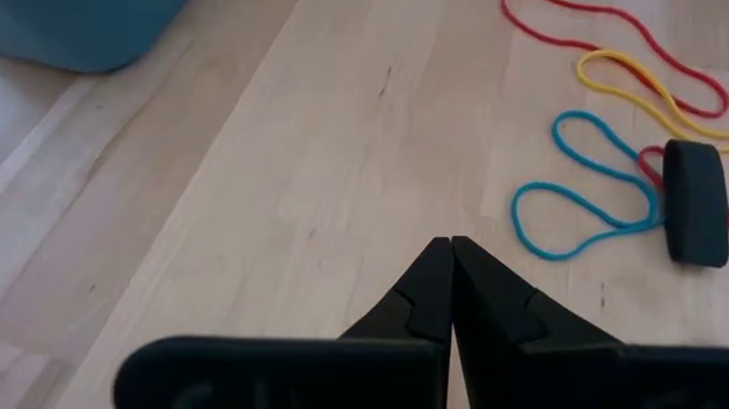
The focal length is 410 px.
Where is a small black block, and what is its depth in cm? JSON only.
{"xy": [696, 209], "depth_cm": 18.4}
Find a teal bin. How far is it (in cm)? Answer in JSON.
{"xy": [79, 19], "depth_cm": 19.5}
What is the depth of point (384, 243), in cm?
19.0
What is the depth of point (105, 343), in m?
0.165
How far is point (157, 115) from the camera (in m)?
0.221
